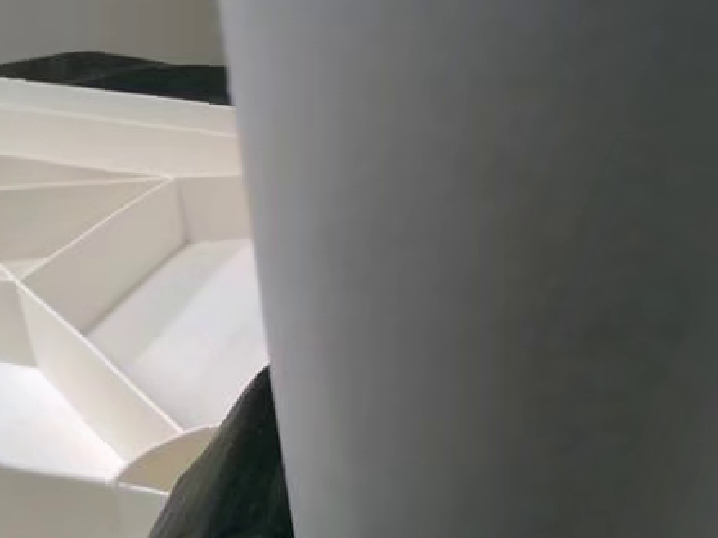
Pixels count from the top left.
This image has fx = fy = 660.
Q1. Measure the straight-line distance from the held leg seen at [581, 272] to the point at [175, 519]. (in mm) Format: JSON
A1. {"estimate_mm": 45}

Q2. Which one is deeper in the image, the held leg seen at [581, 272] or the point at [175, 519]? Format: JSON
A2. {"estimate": "point at [175, 519]"}

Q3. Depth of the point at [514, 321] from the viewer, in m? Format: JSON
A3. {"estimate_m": 0.045}

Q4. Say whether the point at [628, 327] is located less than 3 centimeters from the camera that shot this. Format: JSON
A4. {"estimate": false}

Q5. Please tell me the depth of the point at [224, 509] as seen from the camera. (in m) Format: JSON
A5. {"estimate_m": 0.062}

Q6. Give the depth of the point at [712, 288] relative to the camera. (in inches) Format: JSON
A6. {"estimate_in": 1.7}

